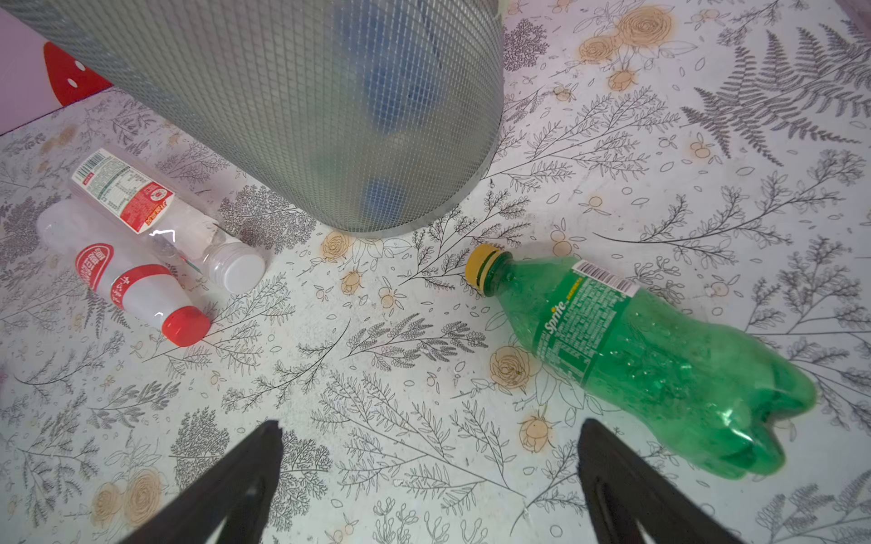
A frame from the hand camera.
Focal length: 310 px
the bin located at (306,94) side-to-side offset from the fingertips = Left by 5.3 cm
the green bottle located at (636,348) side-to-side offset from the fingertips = Right by 9.6 cm
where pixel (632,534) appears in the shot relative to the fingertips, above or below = Below
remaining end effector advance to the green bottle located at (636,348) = 4.6 cm
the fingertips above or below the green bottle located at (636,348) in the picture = Below
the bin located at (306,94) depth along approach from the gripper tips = 9.1 cm
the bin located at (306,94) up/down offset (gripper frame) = Up by 9.0 cm
